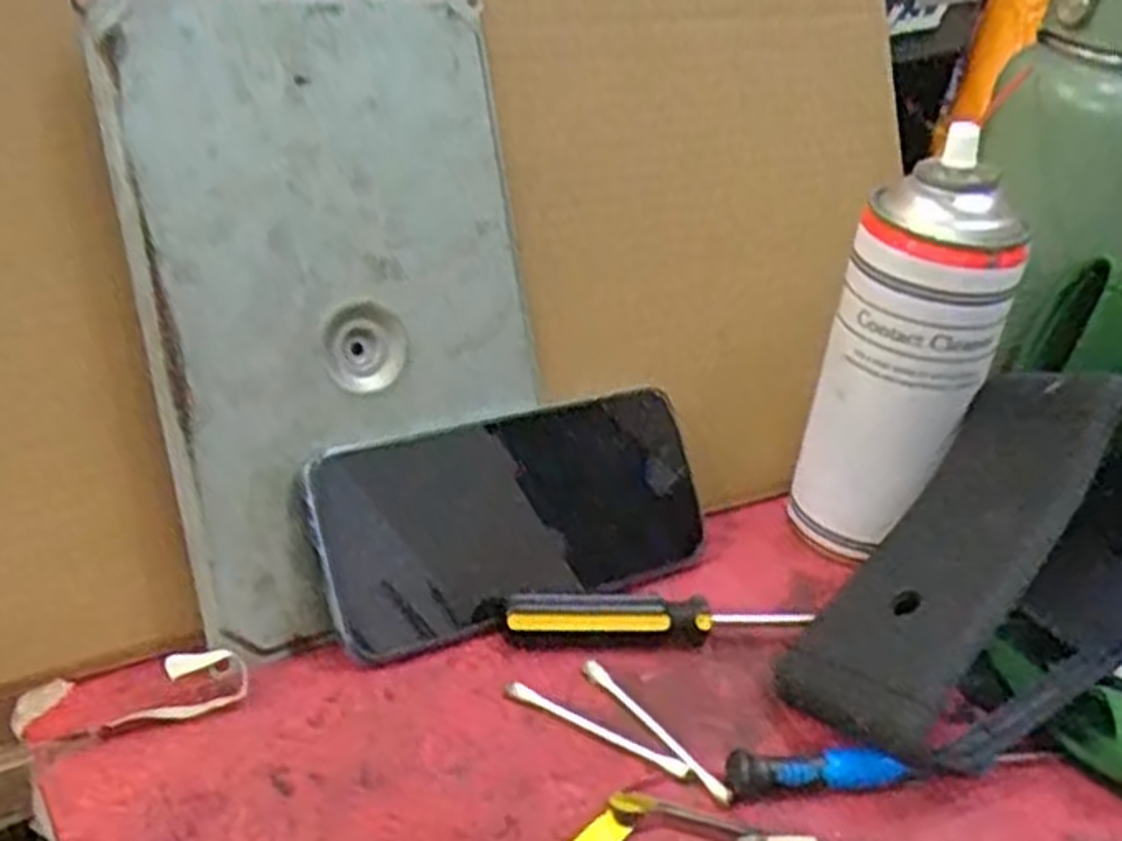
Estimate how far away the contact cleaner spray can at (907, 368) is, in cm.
46.4
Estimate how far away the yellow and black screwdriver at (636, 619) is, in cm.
42.9
